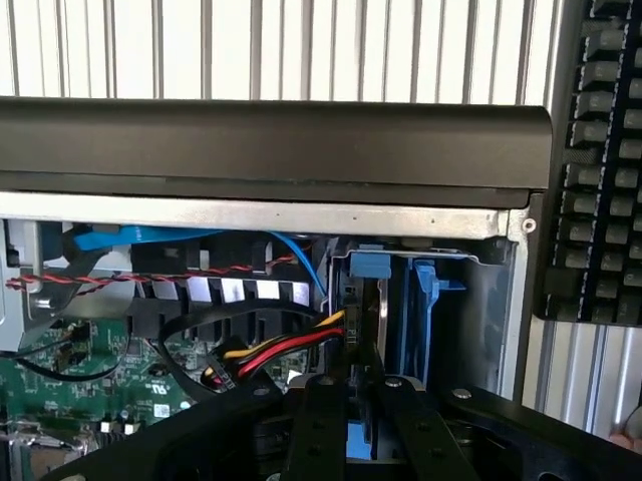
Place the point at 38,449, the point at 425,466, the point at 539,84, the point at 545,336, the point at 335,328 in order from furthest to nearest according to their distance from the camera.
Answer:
the point at 38,449, the point at 545,336, the point at 539,84, the point at 335,328, the point at 425,466

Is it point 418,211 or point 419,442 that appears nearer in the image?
point 419,442

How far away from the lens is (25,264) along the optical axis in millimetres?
235

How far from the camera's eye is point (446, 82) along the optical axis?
0.301m

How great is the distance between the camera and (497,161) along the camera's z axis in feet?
0.449

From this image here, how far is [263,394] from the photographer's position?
0.101m

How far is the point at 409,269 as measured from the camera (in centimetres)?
18.9

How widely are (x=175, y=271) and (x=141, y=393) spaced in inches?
6.57

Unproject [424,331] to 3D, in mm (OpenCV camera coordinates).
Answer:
(50, 41, 189)

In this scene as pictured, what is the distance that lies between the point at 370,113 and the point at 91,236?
0.130 m

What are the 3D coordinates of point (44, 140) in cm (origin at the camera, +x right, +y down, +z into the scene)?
(-10.6, -4.0, 15.0)

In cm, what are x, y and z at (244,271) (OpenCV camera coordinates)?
(-4.2, 1.4, 21.8)

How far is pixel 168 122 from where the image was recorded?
0.145 m

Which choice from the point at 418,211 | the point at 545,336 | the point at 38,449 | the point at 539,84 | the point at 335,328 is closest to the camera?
the point at 418,211

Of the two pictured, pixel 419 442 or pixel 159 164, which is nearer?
pixel 419 442

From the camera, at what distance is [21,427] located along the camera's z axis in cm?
34.0

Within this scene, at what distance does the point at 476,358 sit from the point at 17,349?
0.268 m

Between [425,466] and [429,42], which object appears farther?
[429,42]

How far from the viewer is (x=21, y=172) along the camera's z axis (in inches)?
6.03

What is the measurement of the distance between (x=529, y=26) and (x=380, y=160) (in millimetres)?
244

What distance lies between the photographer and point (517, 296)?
14.6 cm

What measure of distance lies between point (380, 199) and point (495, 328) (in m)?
0.080
